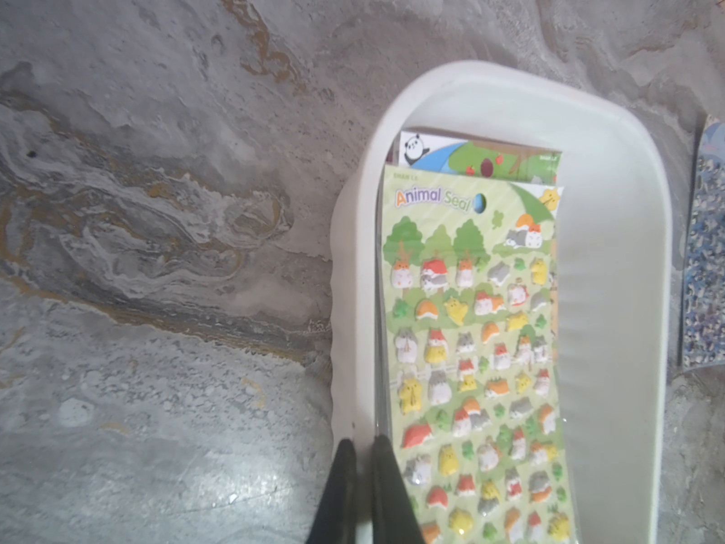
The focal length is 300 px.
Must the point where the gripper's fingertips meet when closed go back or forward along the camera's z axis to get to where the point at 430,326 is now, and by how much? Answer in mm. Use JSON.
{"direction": "forward", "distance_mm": 30}

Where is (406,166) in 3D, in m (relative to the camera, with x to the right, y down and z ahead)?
(0.017, -0.038, 0.117)

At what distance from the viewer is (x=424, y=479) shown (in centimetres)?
11.9

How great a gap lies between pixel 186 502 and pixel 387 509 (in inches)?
4.36

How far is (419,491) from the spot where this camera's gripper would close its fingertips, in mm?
43

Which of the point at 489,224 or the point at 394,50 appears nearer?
the point at 489,224

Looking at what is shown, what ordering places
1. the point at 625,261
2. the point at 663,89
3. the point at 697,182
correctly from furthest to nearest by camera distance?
the point at 697,182, the point at 663,89, the point at 625,261

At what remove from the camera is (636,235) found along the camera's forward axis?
0.144 metres

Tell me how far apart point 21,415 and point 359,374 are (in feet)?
0.403

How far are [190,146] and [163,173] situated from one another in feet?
0.047

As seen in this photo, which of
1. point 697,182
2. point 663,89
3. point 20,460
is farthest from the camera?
point 697,182

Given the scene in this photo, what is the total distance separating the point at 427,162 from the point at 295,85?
0.069m

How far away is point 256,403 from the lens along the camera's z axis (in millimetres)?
137

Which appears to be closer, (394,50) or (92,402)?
(92,402)

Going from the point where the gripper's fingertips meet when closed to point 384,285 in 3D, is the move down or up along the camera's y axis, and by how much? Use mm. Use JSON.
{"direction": "up", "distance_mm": 47}

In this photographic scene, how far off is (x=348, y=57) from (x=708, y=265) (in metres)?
0.381

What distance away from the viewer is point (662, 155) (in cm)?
25.2

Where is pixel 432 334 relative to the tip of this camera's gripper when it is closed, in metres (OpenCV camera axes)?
(0.028, -0.028, 0.030)

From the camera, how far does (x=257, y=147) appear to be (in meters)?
0.133

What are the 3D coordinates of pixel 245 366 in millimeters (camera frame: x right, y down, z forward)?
(-52, 39, 134)

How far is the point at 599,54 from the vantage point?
0.215 meters

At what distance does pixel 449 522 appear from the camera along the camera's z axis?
122mm

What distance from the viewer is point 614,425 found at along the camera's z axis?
14.8cm

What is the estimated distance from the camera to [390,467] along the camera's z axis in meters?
0.076

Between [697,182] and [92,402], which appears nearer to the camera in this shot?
[92,402]

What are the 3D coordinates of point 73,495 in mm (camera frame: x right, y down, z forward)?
(-108, 78, 113)
